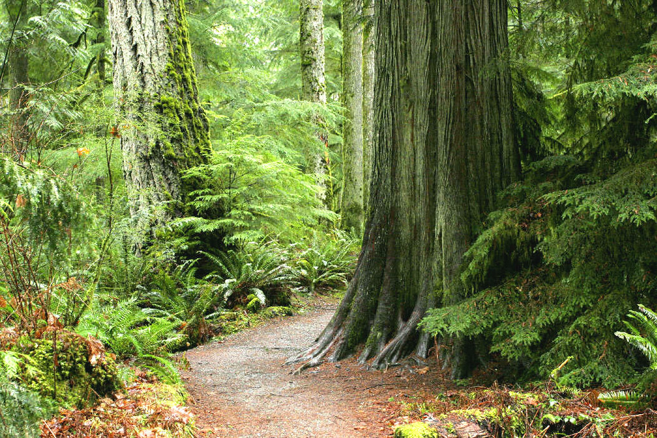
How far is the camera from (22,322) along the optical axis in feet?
11.4

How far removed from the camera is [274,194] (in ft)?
32.6

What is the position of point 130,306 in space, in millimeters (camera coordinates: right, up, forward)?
(-2452, -1077, 5965)

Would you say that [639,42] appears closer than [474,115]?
Yes

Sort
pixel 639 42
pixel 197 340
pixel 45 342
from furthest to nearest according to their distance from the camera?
pixel 197 340, pixel 639 42, pixel 45 342

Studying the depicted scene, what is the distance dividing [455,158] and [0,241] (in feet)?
13.6

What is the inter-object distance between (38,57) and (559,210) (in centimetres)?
1602

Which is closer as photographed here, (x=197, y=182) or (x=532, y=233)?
(x=532, y=233)

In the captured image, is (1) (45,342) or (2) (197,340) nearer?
(1) (45,342)

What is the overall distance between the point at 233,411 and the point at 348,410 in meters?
1.11

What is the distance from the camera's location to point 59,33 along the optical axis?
51.9 ft

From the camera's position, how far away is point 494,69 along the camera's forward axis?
5.06 m

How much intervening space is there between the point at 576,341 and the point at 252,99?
1136cm

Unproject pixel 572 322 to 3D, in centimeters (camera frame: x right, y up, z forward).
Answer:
(199, -84, 393)

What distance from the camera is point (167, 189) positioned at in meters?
9.28

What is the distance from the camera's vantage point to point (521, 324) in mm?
4020

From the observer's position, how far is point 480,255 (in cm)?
436

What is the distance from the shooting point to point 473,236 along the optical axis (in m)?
5.00

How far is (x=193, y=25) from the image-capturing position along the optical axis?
14.3m

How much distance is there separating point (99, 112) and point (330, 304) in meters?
6.49

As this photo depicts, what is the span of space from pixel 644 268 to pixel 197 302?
6.03 m

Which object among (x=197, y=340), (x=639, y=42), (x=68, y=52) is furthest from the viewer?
(x=68, y=52)

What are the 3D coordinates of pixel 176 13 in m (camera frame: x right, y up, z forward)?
(-3.02, 4.07, 9.55)
